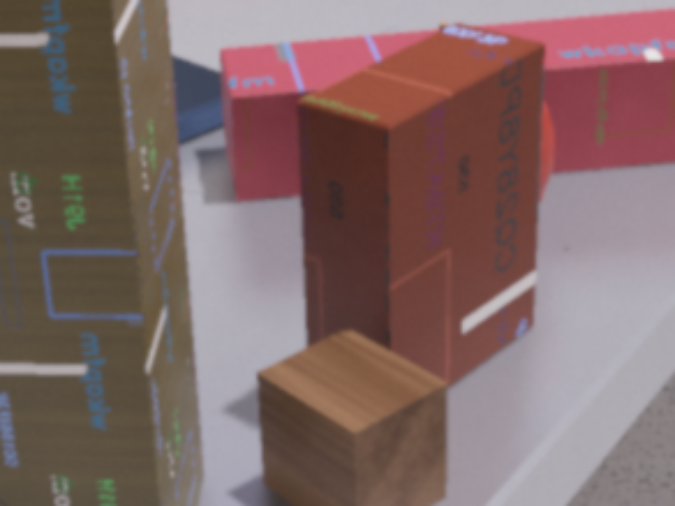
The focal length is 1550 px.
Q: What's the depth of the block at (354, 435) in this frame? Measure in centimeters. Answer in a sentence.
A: It's roughly 35.1cm from the lens.
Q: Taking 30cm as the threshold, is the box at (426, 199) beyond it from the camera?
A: Yes.
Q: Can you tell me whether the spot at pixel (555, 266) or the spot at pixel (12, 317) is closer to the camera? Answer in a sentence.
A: The spot at pixel (12, 317) is in front.
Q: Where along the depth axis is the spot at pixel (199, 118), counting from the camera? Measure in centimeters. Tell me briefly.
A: 57.1cm or so.
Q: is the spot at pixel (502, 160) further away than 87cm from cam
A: No.
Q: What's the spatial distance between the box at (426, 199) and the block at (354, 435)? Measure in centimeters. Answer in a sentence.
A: It's about 6.9cm.
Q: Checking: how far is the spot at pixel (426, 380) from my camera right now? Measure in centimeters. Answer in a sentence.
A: I'd estimate 36.9cm.
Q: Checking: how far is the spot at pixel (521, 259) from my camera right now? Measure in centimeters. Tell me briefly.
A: Roughly 43.5cm.
